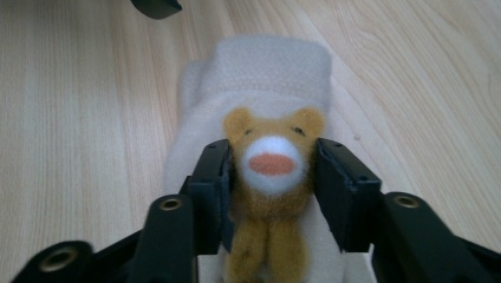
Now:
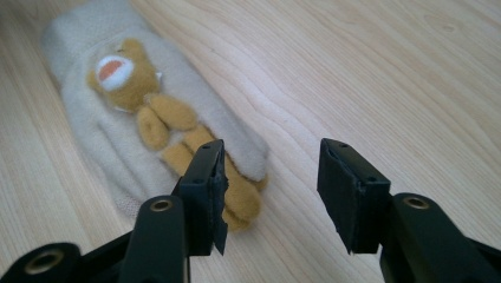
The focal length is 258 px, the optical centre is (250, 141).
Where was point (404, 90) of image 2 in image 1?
out of view
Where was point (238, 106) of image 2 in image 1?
hidden
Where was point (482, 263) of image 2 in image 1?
on the gripper
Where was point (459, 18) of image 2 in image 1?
out of view
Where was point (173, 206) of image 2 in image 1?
on the gripper
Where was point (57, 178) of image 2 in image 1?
hidden
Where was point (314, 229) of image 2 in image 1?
out of view
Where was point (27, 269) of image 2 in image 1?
on the gripper
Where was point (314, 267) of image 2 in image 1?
out of view
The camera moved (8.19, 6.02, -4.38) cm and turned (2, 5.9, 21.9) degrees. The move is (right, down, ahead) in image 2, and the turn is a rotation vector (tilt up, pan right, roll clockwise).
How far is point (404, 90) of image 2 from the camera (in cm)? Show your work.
Same point in image 1: out of view, so can't triangulate
Estimated depth ≈ 20.7 cm
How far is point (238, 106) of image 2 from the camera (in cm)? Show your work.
Same point in image 1: hidden, so can't triangulate
Estimated depth ≈ 20.2 cm
